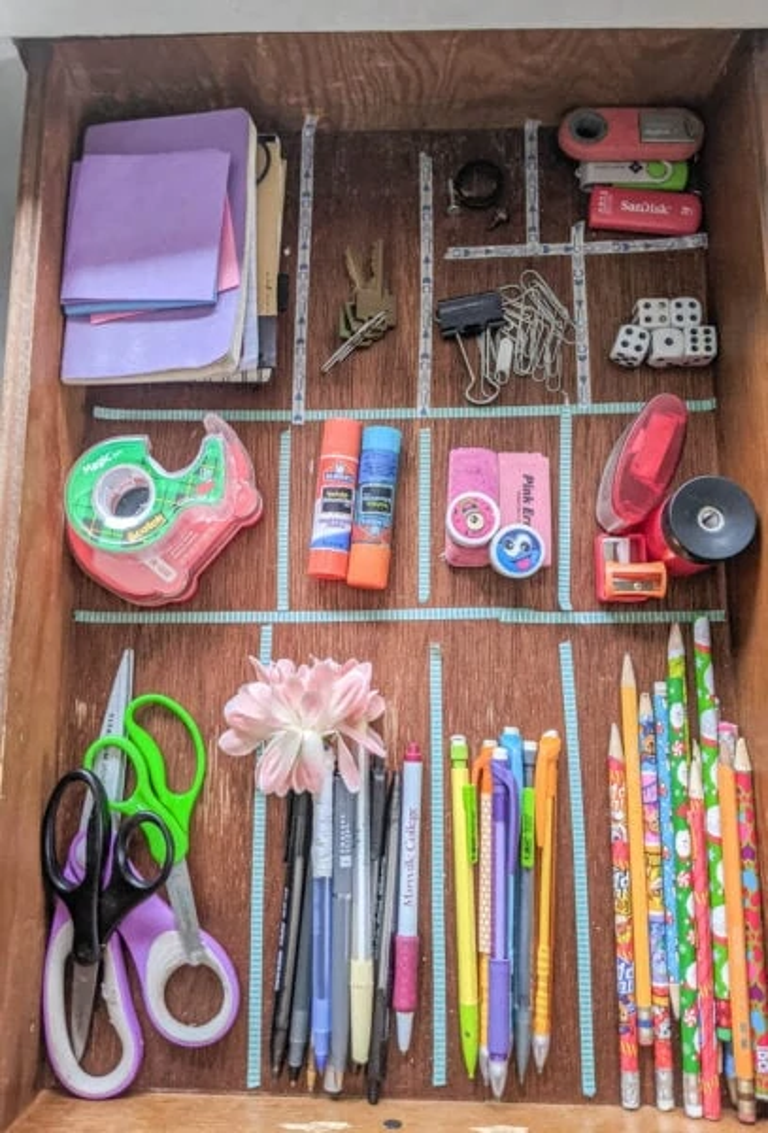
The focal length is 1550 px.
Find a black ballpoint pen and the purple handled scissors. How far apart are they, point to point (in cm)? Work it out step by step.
Black ballpoint pen: at (384, 945), depth: about 69.5 cm
Purple handled scissors: at (116, 926), depth: about 68.7 cm
Difference across the image: about 11.9 cm
Depth difference = 69.5 - 68.7 = 0.8 cm
Straight-line distance = sqrt(difference across the image^2 + depth difference^2) = sqrt(11.9^2 + 0.8^2) = 11.9 cm
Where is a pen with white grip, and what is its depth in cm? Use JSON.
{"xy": [361, 924], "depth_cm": 69.3}
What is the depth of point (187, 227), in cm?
73.8
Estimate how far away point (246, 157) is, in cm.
75.4
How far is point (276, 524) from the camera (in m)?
0.750
